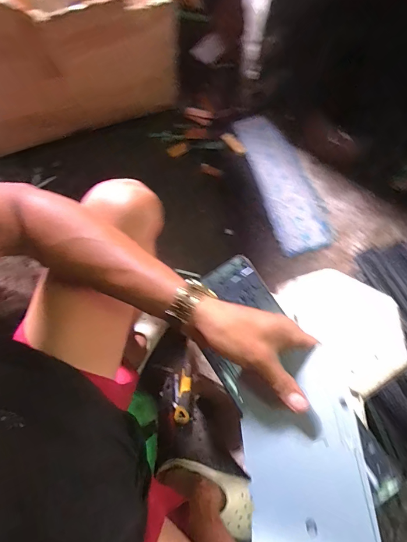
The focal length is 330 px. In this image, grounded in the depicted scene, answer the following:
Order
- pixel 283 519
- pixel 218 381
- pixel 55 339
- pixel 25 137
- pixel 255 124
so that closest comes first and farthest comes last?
1. pixel 283 519
2. pixel 55 339
3. pixel 218 381
4. pixel 25 137
5. pixel 255 124

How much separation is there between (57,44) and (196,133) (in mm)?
439

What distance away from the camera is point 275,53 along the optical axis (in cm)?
78.1

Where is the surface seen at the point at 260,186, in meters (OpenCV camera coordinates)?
(0.155, -0.233, 0.892)

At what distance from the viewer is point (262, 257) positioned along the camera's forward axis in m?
0.901

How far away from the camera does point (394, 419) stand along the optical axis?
749mm

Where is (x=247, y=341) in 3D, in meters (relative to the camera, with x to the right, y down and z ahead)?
(0.041, 0.066, 0.310)

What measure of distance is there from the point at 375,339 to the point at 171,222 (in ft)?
1.786

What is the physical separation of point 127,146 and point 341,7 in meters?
0.584

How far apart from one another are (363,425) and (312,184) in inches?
24.31

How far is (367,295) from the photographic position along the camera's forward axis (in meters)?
0.629

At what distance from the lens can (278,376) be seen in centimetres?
31.1

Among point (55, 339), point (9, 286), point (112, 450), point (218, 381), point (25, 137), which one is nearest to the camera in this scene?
point (112, 450)

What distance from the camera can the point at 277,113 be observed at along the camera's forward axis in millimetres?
904

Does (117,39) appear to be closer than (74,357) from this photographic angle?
No

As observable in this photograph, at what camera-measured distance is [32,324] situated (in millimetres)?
488

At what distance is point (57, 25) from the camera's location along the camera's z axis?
20.21 inches

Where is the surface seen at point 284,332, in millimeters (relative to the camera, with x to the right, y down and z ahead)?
(79, 59, 321)

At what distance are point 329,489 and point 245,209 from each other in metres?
0.694

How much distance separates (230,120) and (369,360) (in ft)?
2.342

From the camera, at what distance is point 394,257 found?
788mm

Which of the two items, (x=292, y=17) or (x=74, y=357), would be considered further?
(x=292, y=17)
